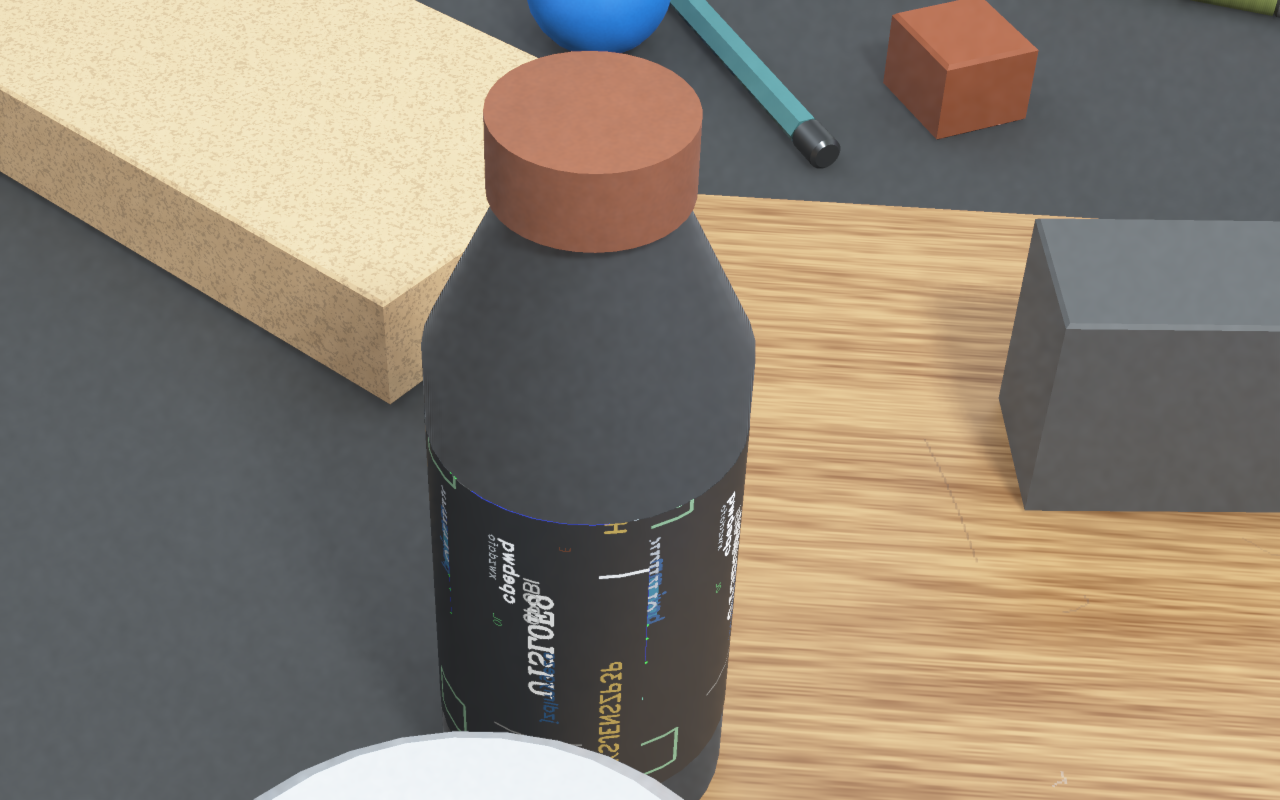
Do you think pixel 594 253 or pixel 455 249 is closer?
pixel 594 253

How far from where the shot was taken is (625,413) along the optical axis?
0.909 feet

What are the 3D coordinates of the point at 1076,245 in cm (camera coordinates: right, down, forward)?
(8.7, -3.1, 39.2)

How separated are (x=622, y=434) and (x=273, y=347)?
0.601 ft

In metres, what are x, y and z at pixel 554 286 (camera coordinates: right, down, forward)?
(-0.012, -0.016, 0.272)

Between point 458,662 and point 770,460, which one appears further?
point 770,460

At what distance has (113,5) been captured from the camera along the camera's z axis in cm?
49.0

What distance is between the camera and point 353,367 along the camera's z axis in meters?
0.427

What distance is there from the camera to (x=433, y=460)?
300 millimetres

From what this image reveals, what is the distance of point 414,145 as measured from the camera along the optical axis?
1.472 ft

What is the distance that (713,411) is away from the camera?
0.284 metres

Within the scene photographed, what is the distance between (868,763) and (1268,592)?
0.095 metres

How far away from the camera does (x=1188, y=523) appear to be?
407 millimetres

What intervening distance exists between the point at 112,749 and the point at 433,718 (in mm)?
58

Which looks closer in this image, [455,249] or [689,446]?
[689,446]

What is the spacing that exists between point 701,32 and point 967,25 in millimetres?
73

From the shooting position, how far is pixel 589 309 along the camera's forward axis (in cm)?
27.2
